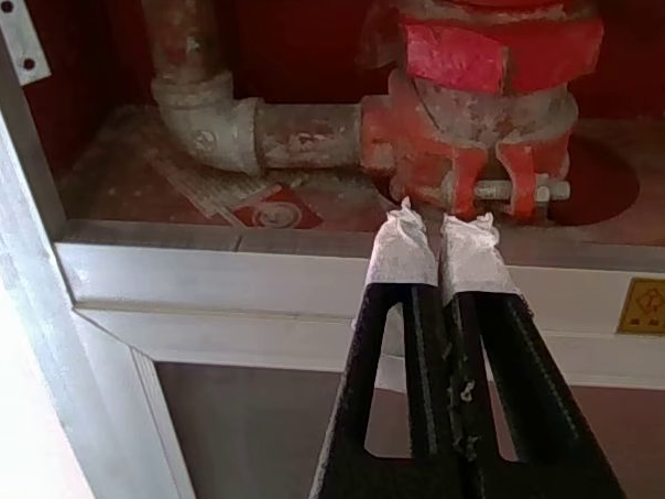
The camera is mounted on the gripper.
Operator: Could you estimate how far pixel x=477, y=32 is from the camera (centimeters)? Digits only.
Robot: 30.2
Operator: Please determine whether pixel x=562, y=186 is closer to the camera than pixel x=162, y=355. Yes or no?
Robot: Yes
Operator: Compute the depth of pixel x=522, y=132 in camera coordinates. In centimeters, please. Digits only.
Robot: 33.0
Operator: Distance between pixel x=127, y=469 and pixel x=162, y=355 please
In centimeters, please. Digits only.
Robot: 12.5
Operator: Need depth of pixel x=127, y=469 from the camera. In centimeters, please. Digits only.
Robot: 46.4
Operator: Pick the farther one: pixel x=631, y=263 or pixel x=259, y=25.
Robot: pixel x=259, y=25
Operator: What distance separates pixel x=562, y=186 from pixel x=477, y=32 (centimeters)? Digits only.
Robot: 8.3
